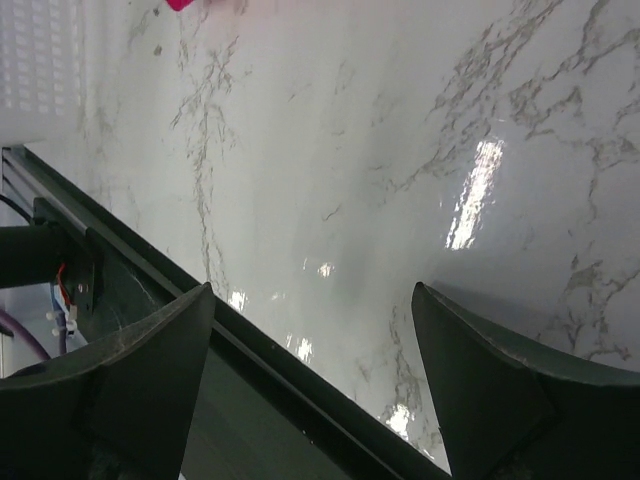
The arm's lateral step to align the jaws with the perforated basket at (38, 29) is 9.2 in left.
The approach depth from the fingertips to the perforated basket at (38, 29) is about 10.7 in.
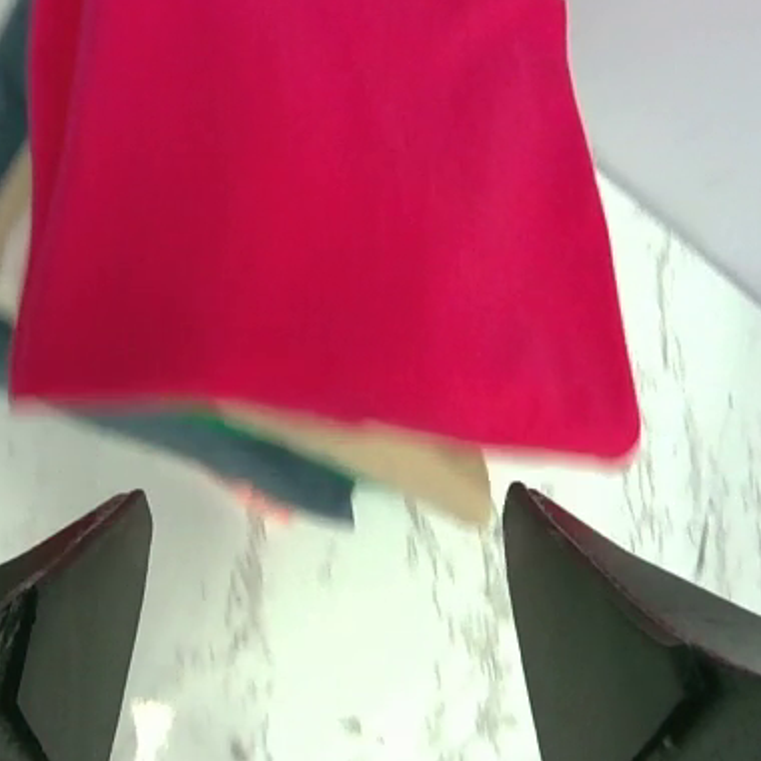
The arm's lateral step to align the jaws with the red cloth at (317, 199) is 0.1 in left.
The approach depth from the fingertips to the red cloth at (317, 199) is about 5.5 in.
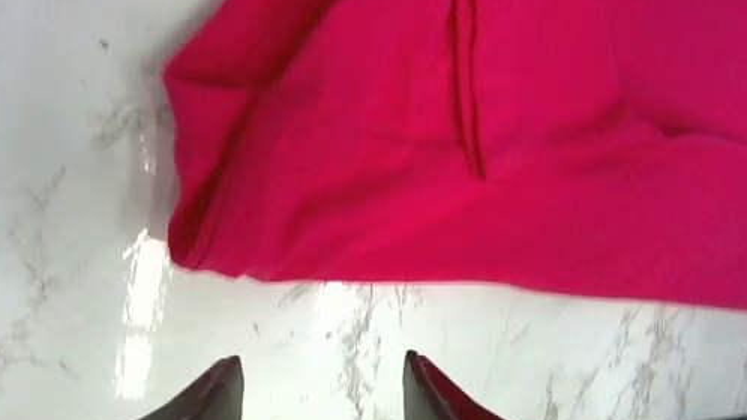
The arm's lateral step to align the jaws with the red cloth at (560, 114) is 4.3 in right.
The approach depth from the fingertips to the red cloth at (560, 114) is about 6.0 in.
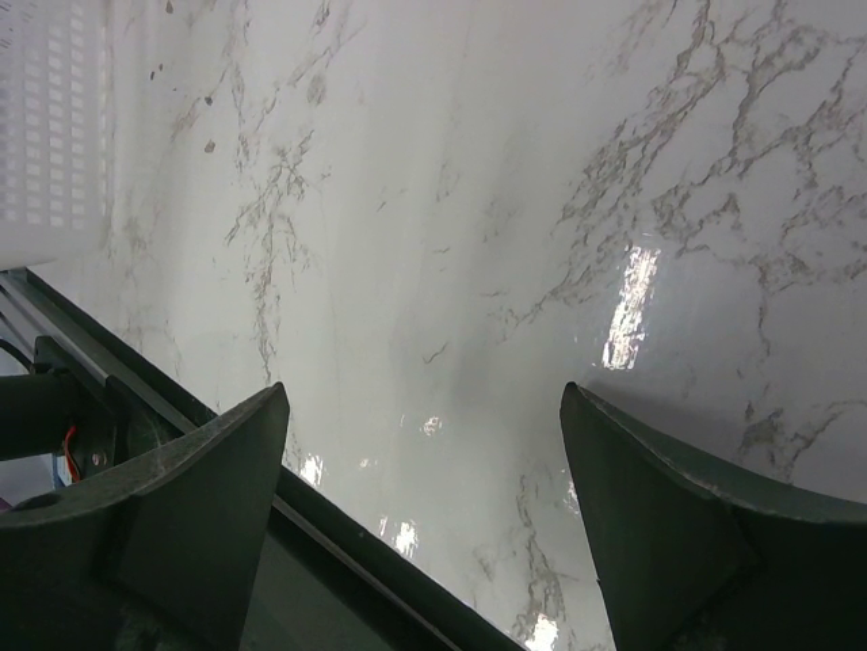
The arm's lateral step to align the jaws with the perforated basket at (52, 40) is 9.7 in left.
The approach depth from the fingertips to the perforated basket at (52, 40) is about 11.4 in.
